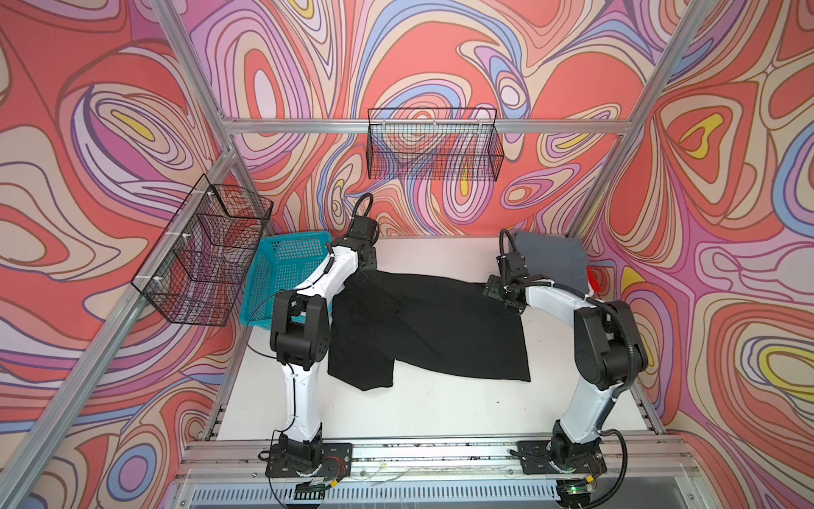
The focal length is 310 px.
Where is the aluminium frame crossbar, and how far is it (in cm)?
(230, 127), 91.1 cm
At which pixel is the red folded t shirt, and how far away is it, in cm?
(596, 286), 105.8 cm
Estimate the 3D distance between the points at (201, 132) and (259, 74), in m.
0.225
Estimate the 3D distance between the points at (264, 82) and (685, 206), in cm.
113.6
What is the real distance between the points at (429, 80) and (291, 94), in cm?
39.3
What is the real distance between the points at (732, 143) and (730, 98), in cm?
9.9
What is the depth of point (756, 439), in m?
0.606
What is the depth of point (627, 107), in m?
0.918
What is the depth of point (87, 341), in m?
0.541
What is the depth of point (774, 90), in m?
0.576
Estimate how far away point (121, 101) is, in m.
0.616
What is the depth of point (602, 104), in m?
0.914
